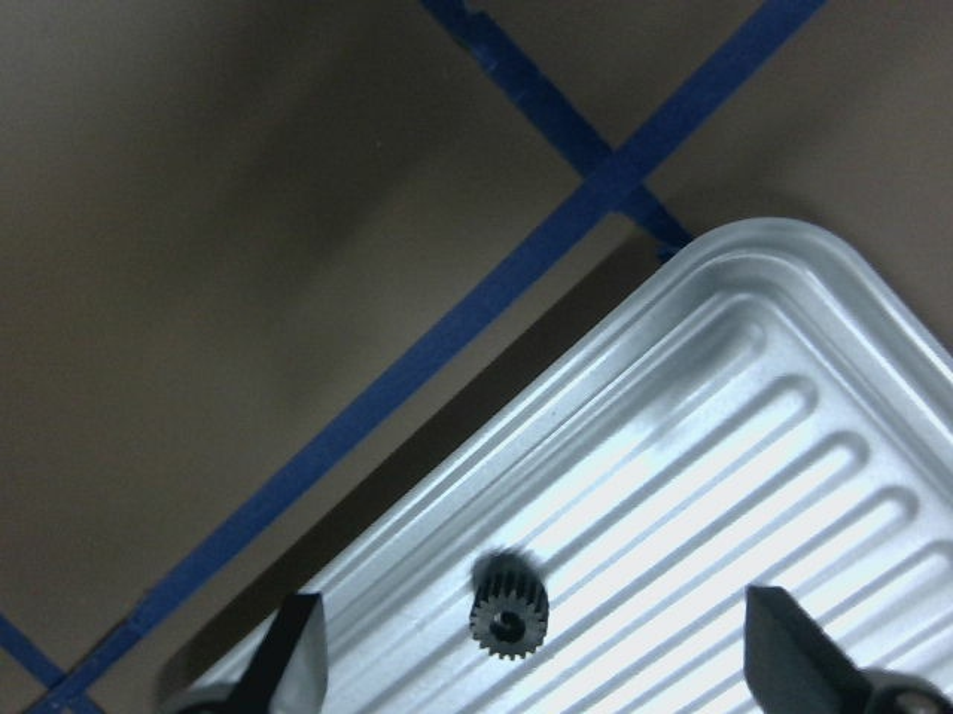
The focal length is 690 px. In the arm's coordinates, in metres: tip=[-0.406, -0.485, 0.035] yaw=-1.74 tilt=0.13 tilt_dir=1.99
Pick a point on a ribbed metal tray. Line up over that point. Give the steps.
Ribbed metal tray: pixel (742, 430)
Spot straight below the gripper: (535, 537)
Gap right in the image ≈ 0.055 m
Gap up in the image ≈ 0.032 m
Image right, in the arm's axes = (cos(yaw), sin(yaw)) = (cos(-1.74), sin(-1.74)) = (-0.168, -0.986)
Image up, in the arm's axes = (-sin(yaw), cos(yaw)) = (0.986, -0.168)
Move = gap right · image right + gap up · image up = 0.055 · (-0.168, -0.986) + 0.032 · (0.986, -0.168) = (0.022, -0.060) m
Goal = tip + move = (-0.406, -0.485) + (0.022, -0.060) = (-0.384, -0.545) m
Distance to move = √(0.022² + (-0.060)²) = 0.064 m
Lined up before moving (within 0.02 m)? 0.064 ≥ 0.02, so no
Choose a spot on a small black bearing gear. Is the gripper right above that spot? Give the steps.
Small black bearing gear: pixel (511, 603)
Spot straight below the gripper: (535, 537)
Gap right in the image ≈ -0.006 m
Gap up in the image ≈ -0.014 m
Image right, in the arm's axes = (cos(yaw), sin(yaw)) = (cos(-1.74), sin(-1.74)) = (-0.168, -0.986)
Image up, in the arm's axes = (-sin(yaw), cos(yaw)) = (0.986, -0.168)
Move = gap right · image right + gap up · image up = -0.006 · (-0.168, -0.986) + (-0.014) · (0.986, -0.168) = (-0.013, 0.008) m
Goal = tip + move = (-0.406, -0.485) + (-0.013, 0.008) = (-0.419, -0.477) m
Distance to move = √((-0.013)² + 0.008²) = 0.015 m
Lined up (within 0.02 m)? 0.015 < 0.02, so yes
